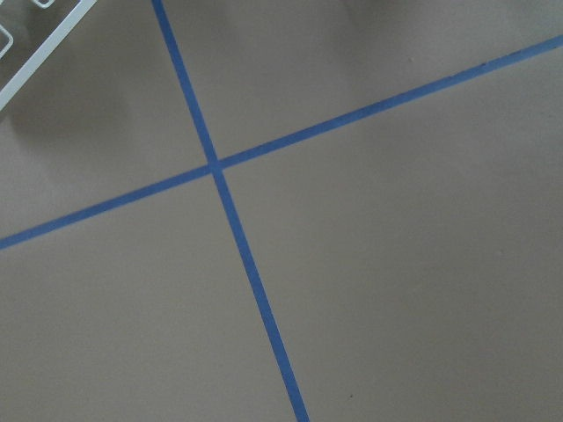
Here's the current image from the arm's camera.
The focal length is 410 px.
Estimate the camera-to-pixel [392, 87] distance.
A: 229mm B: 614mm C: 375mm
C

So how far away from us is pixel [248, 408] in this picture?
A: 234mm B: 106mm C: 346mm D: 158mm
C

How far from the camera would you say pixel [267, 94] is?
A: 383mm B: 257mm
A

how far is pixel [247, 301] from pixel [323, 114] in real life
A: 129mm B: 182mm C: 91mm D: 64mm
B

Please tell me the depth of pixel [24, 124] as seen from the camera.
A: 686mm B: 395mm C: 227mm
B

